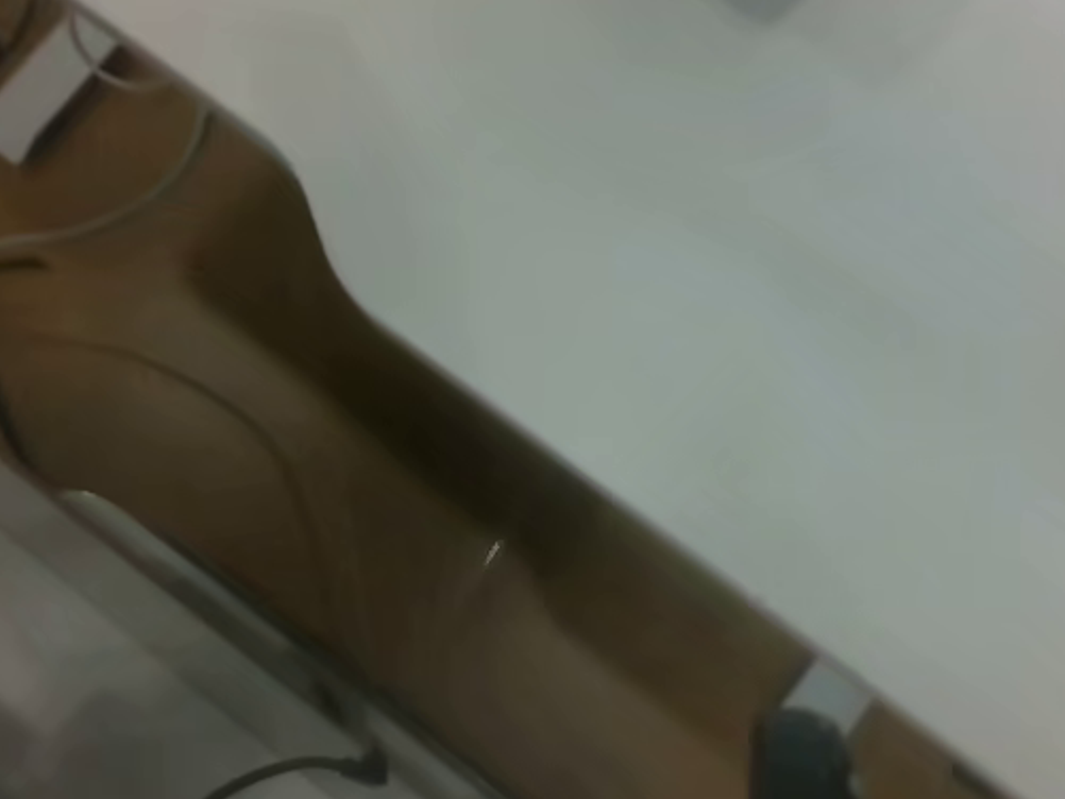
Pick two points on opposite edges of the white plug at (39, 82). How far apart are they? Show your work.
Physical size ≈ 6.5 cm
Edge pixels: (21, 65), (68, 108)
Size in pixels = sqrt((68 - 21)^2 + (108 - 65)^2) = 64 px
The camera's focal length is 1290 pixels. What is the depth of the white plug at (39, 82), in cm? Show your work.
Distance from the camera = focal length * physical size / size in pixels = 1290 * 6.5 / 64 = 131.0 cm
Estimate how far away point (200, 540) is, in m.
1.199
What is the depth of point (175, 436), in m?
1.218
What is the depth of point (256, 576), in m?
1.192
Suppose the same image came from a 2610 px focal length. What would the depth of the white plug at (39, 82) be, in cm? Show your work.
Distance from the camera = focal length * physical size / size in pixels = 2610 * 6.5 / 64 = 265.1 cm
